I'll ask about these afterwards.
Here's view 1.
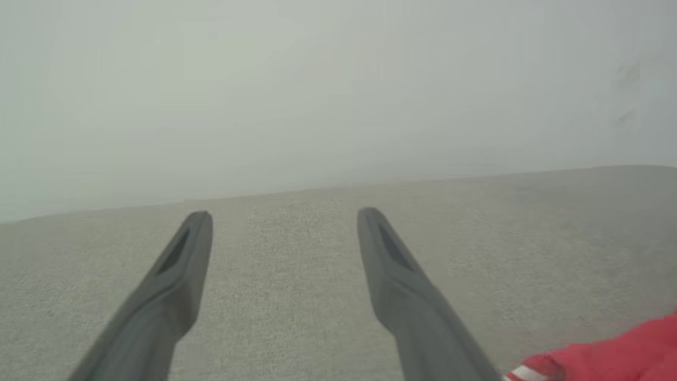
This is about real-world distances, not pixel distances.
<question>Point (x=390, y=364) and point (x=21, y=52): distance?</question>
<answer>Approx. 0.64 m</answer>
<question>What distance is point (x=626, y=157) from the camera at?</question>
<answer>Approx. 0.83 m</answer>
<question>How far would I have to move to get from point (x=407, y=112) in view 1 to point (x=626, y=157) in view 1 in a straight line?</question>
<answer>Approx. 0.53 m</answer>
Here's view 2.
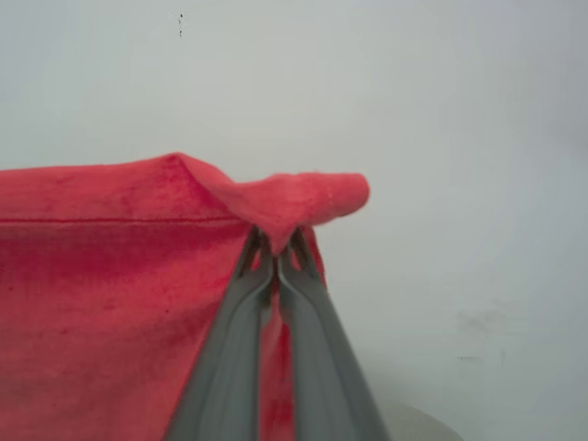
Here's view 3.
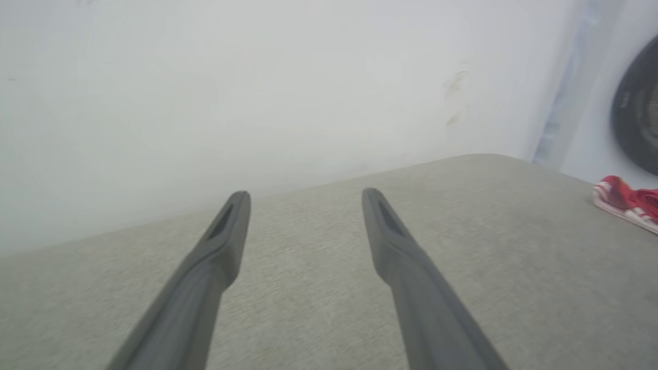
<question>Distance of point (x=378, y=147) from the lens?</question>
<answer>Approx. 0.68 m</answer>
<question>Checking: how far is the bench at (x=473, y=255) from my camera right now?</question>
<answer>Approx. 0.28 m</answer>
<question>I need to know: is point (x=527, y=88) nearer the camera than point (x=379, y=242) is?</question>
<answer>No</answer>
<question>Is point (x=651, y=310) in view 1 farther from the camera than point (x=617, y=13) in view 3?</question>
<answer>No</answer>
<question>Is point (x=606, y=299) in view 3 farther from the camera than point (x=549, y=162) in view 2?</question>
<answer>No</answer>
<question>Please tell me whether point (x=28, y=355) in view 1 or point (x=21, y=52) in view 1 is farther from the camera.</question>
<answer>Point (x=21, y=52) in view 1</answer>
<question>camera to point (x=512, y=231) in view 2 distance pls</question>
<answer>Approx. 0.57 m</answer>
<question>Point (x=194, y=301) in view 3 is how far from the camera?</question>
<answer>Approx. 0.06 m</answer>
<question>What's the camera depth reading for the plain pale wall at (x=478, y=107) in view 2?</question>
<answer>Approx. 0.51 m</answer>
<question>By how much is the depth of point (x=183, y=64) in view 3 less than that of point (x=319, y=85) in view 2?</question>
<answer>0.11 m</answer>
